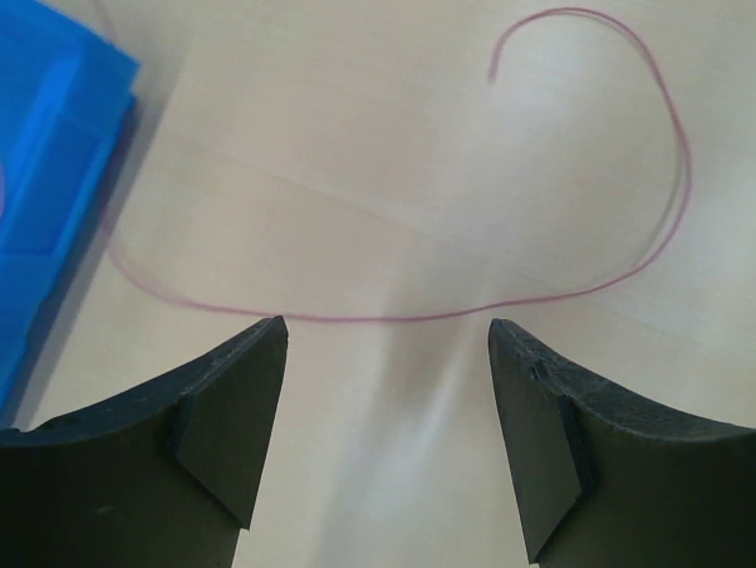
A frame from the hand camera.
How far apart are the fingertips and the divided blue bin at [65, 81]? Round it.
The Euclidean distance from the gripper fingertips to the divided blue bin is 19 cm.
